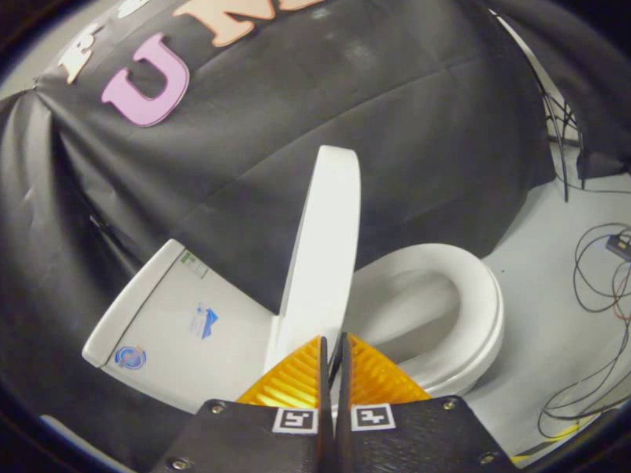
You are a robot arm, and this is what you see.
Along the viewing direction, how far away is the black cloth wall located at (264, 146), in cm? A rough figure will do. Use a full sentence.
Measured from the camera, the black cloth wall located at (264, 146) is 64 cm away.
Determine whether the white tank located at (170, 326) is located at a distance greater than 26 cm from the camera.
yes
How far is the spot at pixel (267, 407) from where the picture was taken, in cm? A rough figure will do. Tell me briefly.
The spot at pixel (267, 407) sits 7 cm from the camera.
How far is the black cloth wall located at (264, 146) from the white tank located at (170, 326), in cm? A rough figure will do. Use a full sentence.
Measured in 3D, the distance from the black cloth wall located at (264, 146) to the white tank located at (170, 326) is 54 cm.
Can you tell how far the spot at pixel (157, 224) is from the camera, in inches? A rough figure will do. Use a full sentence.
The spot at pixel (157, 224) is at a depth of 29 in.
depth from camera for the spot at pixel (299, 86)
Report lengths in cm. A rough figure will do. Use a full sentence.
Looking through the camera, the spot at pixel (299, 86) is about 55 cm away.
